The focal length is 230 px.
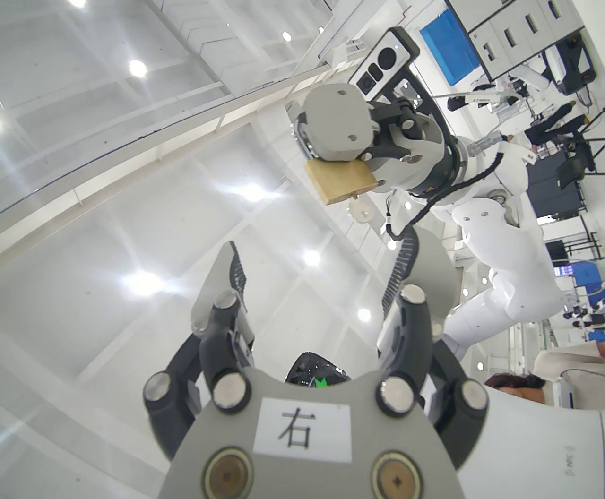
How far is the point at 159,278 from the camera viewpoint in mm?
2661

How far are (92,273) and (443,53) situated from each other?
3.788 meters

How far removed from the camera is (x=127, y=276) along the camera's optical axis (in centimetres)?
246.1

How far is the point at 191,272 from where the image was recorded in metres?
2.887

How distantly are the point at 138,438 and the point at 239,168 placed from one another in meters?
3.559

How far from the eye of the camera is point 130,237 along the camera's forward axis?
8.348 ft

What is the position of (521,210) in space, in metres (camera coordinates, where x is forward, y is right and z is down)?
(0.274, 0.272, -0.029)

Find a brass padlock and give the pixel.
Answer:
(341,181)

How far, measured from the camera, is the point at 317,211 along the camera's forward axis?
3.962 metres

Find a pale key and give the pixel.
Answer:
(360, 210)

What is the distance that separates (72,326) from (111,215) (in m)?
1.233

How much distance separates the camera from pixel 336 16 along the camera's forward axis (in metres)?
3.698

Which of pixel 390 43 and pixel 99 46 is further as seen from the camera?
pixel 99 46

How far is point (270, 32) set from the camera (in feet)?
13.601

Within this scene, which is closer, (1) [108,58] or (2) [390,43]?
(2) [390,43]

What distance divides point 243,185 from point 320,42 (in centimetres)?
309.4

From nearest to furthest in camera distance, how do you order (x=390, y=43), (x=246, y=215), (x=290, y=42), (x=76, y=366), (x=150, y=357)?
1. (x=390, y=43)
2. (x=76, y=366)
3. (x=150, y=357)
4. (x=246, y=215)
5. (x=290, y=42)

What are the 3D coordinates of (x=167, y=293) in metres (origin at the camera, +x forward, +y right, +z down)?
(2.702, -1.714, 0.733)

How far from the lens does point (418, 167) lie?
19.6 centimetres
